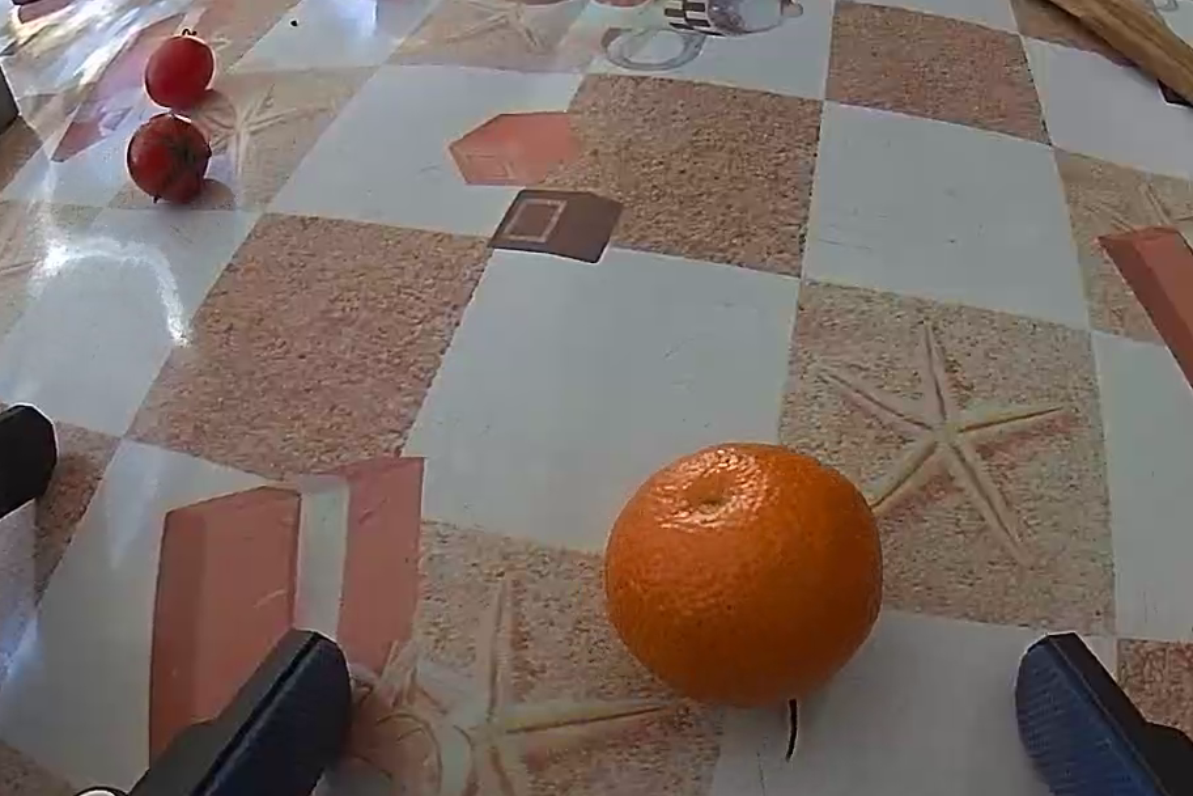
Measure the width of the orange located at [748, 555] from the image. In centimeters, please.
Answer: 3.4
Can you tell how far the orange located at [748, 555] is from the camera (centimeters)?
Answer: 9.1
